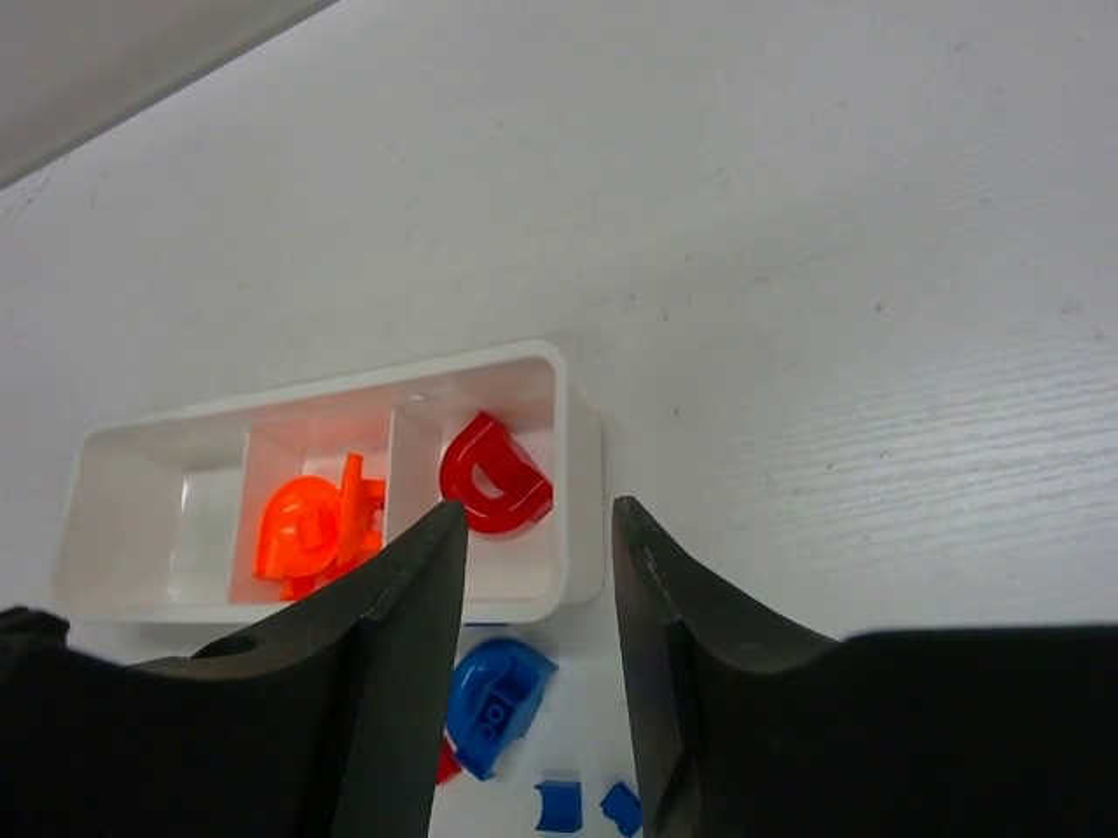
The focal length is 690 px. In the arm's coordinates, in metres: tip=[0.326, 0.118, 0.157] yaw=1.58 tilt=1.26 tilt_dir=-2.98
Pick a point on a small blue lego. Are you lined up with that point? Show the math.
Small blue lego: pixel (619, 803)
Where the gripper would land if lowered vertically: (702, 584)
Gap right in the image: about -0.036 m
Gap up in the image: about -0.078 m
Image right, in the arm's axes = (cos(yaw), sin(yaw)) = (cos(1.58), sin(1.58)) = (-0.009, 1.000)
Image up, in the arm's axes = (-sin(yaw), cos(yaw)) = (-1.000, -0.009)
Move = gap right * image right + gap up * image up = -0.036 * (-0.009, 1.000) + (-0.078) * (-1.000, -0.009) = (0.078, -0.035) m
Goal = tip + move = (0.326, 0.118) + (0.078, -0.035) = (0.404, 0.083) m
Distance to move = sqrt(0.078^2 + (-0.035)^2) = 0.085 m
Lined up (within 0.02 m)? 0.085 >= 0.02, so no
